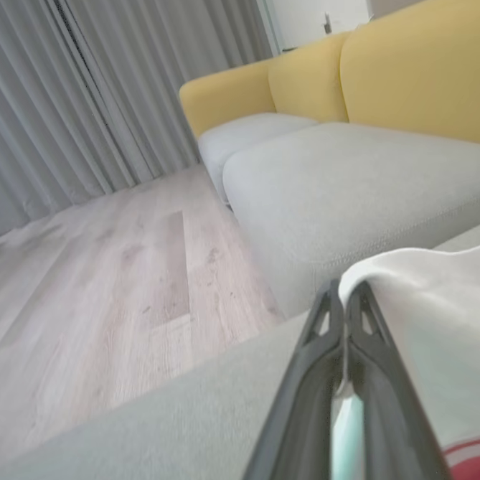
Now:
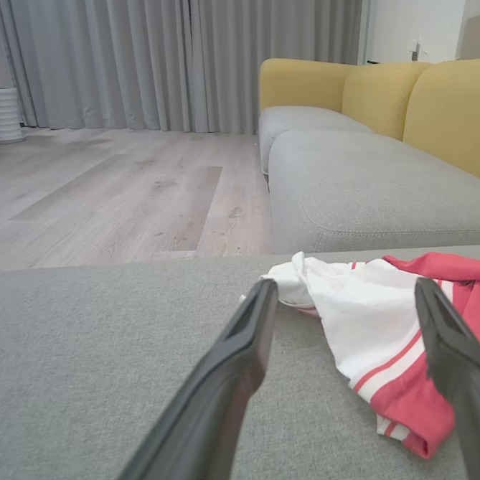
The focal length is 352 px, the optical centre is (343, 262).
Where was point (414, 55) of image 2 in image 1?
[327, 28]
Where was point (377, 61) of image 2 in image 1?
[292, 46]
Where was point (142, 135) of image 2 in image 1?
[90, 207]
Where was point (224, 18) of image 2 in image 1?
[123, 58]
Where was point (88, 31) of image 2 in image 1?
out of view
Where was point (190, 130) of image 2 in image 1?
[135, 183]
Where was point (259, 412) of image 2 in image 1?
out of view
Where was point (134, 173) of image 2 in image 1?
[97, 251]
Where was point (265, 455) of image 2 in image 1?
out of view
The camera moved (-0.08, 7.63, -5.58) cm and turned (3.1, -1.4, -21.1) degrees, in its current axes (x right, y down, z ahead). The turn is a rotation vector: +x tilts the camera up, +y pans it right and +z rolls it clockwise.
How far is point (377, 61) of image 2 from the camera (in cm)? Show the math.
Match in image 1: (292, 46)
Lens distortion: small
Without the rotation = (292, 46) rotated by (-3.1, 1.4, 21.1) degrees = (377, 69)
Shift in y = 69 − 61 = 8 px, too small to triangulate
Depth ≈ 275.9 cm
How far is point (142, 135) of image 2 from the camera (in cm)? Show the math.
Match in image 1: (90, 207)
Lens distortion: too large to triangulate
Depth ≈ 283.0 cm
